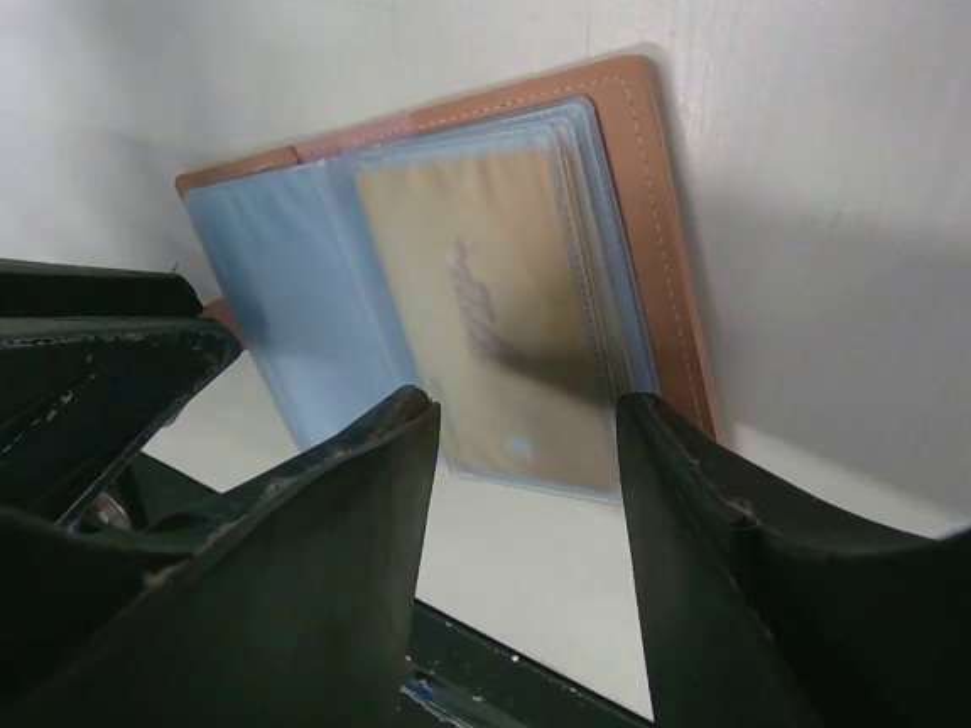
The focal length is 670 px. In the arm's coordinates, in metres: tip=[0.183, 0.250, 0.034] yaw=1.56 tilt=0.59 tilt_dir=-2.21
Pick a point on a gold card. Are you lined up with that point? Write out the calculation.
Gold card: at (466, 228)
Going straight down, the gripper lands at: (547, 375)
Error right in the image ≈ -0.021 m
Error up in the image ≈ 0.033 m
Image right, in the arm's axes = (cos(yaw), sin(yaw)) = (cos(1.56), sin(1.56)) = (0.011, 1.000)
Image up, in the arm's axes = (-sin(yaw), cos(yaw)) = (-1.000, 0.011)
Move = error right * image right + error up * image up = -0.021 * (0.011, 1.000) + 0.033 * (-1.000, 0.011) = (-0.033, -0.021) m
New position = tip + move = (0.183, 0.250) + (-0.033, -0.021) = (0.150, 0.229) m
Length of the move = sqrt((-0.033)^2 + (-0.021)^2) = 0.039 m
Lined up (within 0.02 m)? 0.039 >= 0.02, so no
